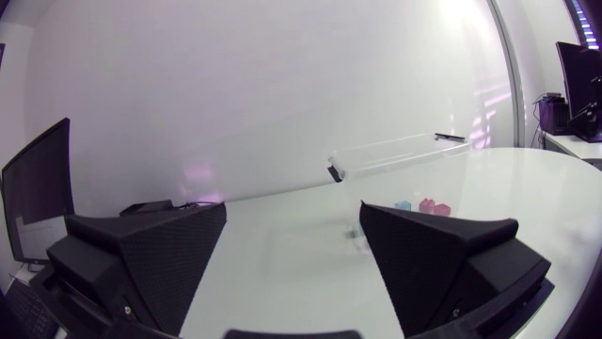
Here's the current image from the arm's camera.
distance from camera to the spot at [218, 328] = 22.6 centimetres.
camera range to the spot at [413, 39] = 73.1 centimetres.
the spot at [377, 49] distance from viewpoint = 73.9 centimetres.
